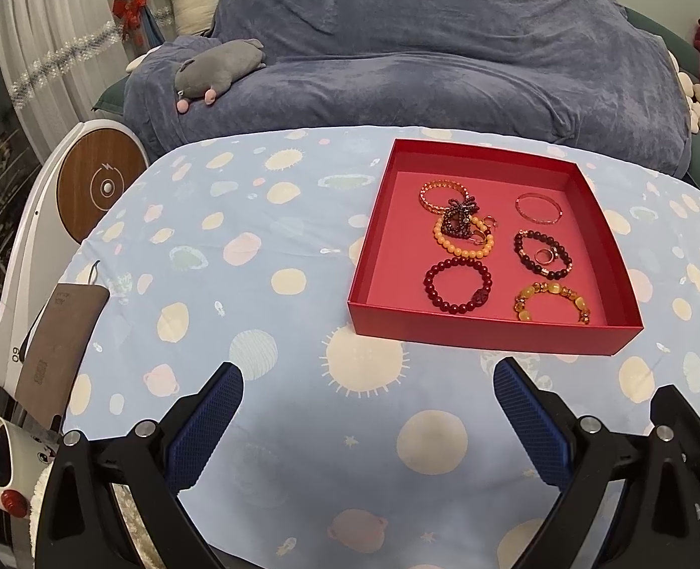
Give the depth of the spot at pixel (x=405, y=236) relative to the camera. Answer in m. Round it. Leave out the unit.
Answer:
0.31
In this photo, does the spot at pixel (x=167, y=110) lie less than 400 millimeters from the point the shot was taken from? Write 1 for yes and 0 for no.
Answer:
0
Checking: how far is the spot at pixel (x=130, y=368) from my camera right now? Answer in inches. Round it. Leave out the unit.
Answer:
10
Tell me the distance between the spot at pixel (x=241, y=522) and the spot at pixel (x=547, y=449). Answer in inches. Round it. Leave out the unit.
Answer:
8
